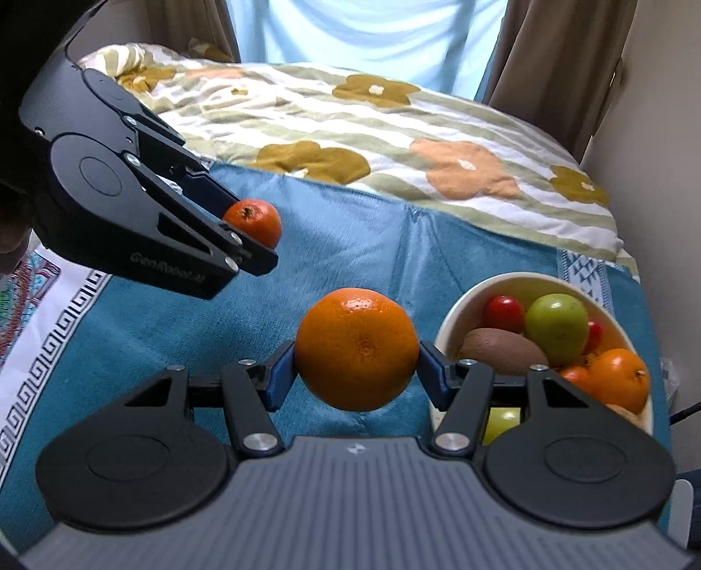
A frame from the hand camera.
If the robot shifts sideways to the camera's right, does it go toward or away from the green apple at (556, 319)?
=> Toward
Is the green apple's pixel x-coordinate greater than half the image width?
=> Yes
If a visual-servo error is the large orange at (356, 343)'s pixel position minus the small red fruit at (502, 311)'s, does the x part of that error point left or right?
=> Left
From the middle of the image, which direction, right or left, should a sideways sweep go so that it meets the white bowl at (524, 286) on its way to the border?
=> Right
